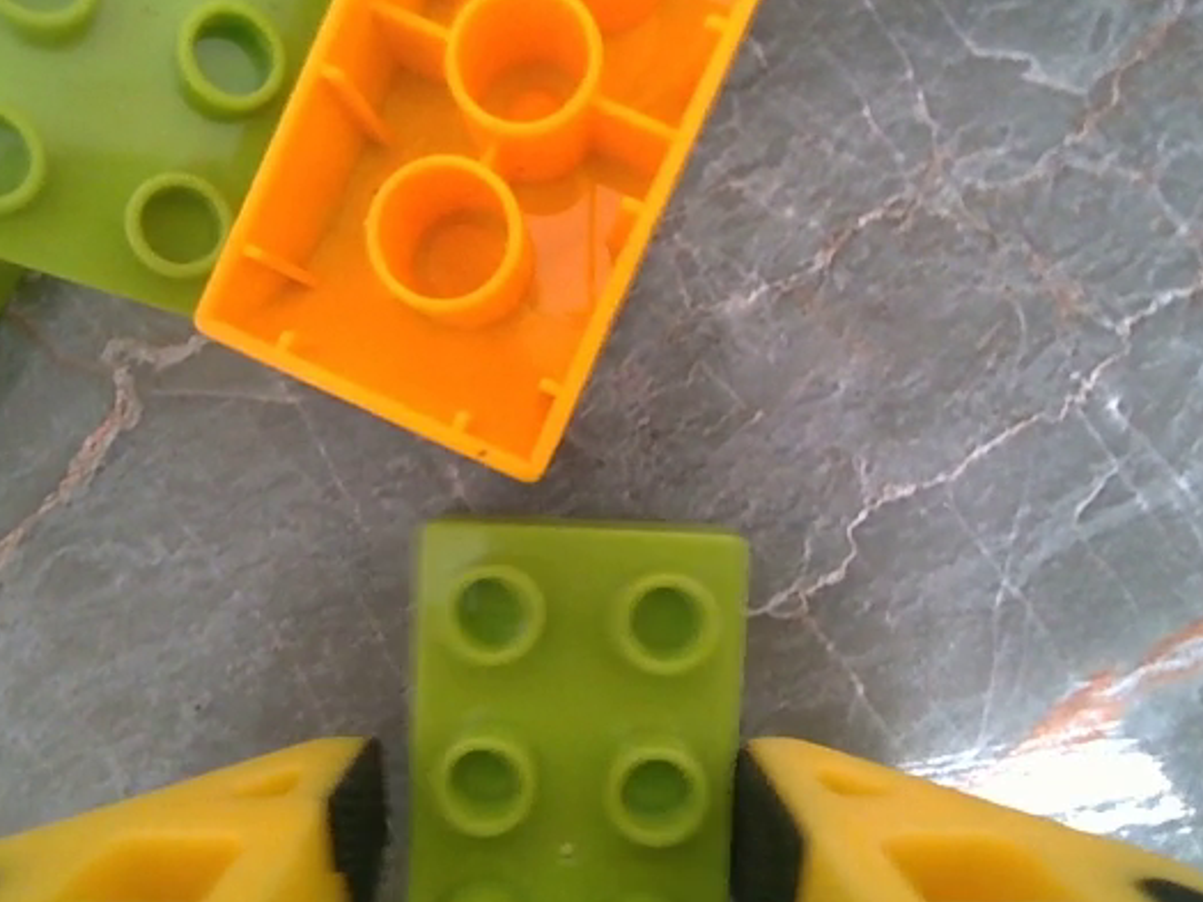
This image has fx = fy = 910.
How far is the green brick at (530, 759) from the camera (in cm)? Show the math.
True size ≈ 3.0 cm
Edge pixels: (410, 756), (733, 766)
Apparent size = √((733 - 410)² + (766 - 756)²) = 323 px
Depth = focal length · true size / apparent size = 910 · 3.0 / 323 = 8.5 cm
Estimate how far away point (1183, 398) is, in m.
0.09
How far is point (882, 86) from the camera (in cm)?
9.4
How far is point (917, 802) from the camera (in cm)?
7.4
